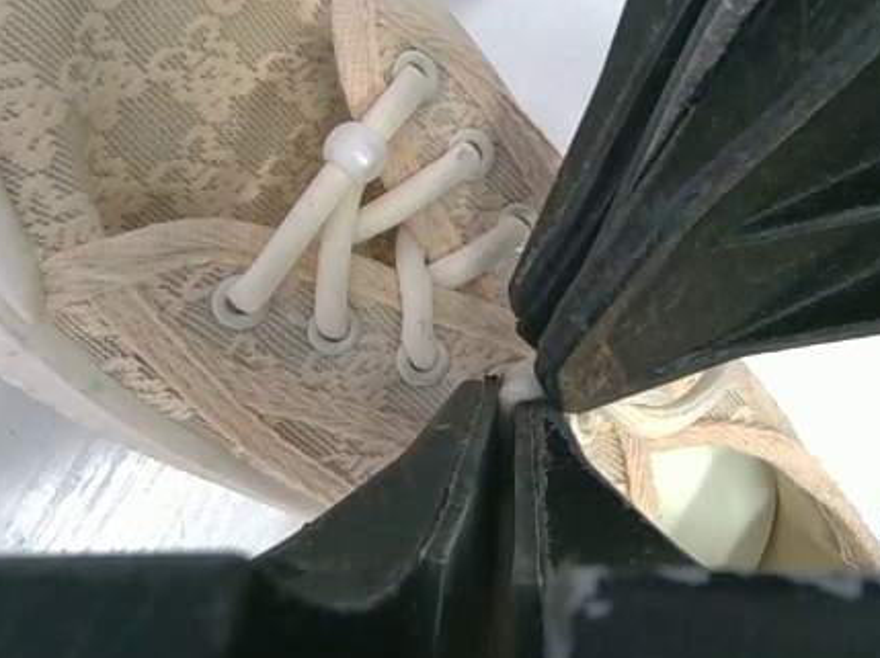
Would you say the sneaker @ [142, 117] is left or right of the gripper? Left
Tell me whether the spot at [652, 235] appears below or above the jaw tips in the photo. Above
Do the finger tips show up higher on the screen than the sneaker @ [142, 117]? No
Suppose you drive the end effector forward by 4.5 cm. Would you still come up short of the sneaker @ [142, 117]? No
